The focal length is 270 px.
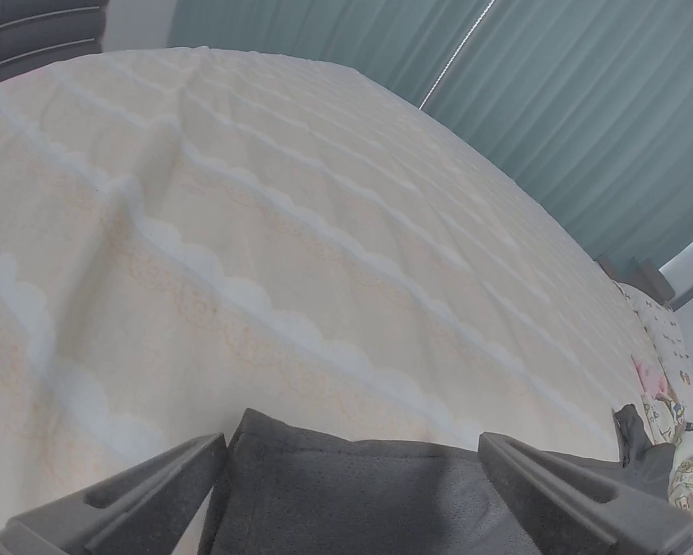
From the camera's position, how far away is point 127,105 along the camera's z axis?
0.627ft

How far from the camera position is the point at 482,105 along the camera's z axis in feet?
3.660

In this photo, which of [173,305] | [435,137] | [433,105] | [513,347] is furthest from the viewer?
[433,105]

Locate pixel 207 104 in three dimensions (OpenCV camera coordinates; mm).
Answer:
(-141, -180, 244)

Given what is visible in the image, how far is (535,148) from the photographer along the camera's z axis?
3.724ft

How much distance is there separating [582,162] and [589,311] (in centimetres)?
116.4

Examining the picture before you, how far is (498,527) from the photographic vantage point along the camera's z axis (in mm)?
89

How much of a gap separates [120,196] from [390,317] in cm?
17.0

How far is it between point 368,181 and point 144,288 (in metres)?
0.218

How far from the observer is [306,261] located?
0.527 ft

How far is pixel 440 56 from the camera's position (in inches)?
41.25

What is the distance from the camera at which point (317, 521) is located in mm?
72

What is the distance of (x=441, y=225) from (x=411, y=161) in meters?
0.151

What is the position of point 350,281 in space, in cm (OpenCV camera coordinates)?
(0.2, 0.2, 16.6)

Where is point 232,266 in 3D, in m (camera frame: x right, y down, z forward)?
(-0.058, -0.006, 0.135)

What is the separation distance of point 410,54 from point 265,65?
100.1 cm

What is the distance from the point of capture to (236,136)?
22.3cm

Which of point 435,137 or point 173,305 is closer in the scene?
point 173,305

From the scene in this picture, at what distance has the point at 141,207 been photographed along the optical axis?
0.128 meters

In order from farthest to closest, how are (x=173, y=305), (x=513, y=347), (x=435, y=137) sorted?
(x=435, y=137)
(x=513, y=347)
(x=173, y=305)

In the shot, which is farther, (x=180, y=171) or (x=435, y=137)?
(x=435, y=137)

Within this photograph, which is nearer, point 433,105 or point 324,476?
point 324,476

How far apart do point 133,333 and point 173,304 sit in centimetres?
2.2
